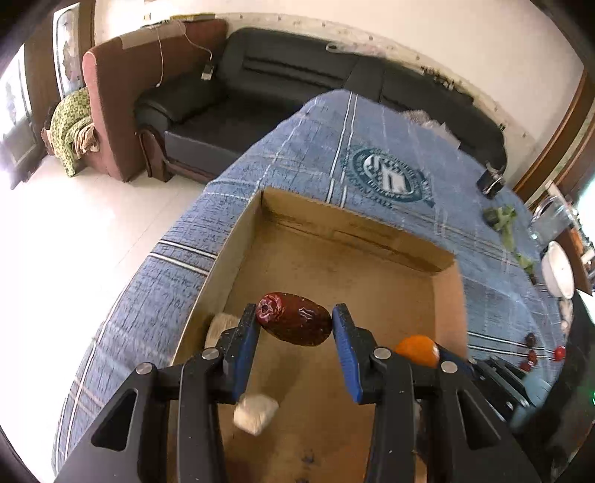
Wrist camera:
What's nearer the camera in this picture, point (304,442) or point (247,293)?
Point (304,442)
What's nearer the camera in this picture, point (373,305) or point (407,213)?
Point (373,305)
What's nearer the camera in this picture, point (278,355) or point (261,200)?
Point (278,355)
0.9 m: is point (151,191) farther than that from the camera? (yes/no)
Yes
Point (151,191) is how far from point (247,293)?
1.31 m
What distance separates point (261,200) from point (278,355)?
0.12 m
